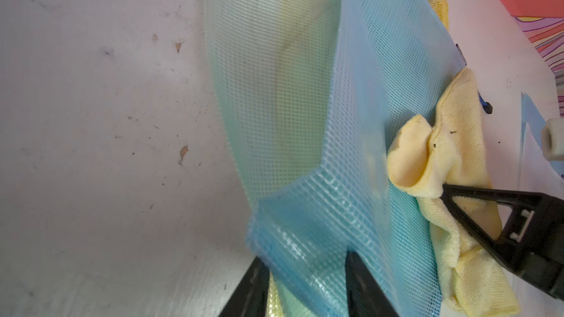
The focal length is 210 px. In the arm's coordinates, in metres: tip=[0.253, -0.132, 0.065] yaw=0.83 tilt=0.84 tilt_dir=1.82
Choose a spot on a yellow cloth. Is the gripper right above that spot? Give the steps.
Yellow cloth: pixel (432, 156)
Where the gripper would land: (304, 264)
Offset right in the image ≈ 0.144 m
Offset up in the image ≈ 0.057 m
Image right, in the arm's axes = (cos(yaw), sin(yaw)) = (cos(0.83), sin(0.83)) = (0.675, 0.738)
Image up, in the arm's axes = (-sin(yaw), cos(yaw)) = (-0.738, 0.675)
Move = offset right · image right + offset up · image up = 0.144 · (0.675, 0.738) + 0.057 · (-0.738, 0.675) = (0.055, 0.145) m
Target = tip + move = (0.253, -0.132) + (0.055, 0.145) = (0.308, 0.013) m
Length of the move = √(0.055² + 0.145²) = 0.155 m
Lined up (within 0.02 m)? 0.155 ≥ 0.02, so no
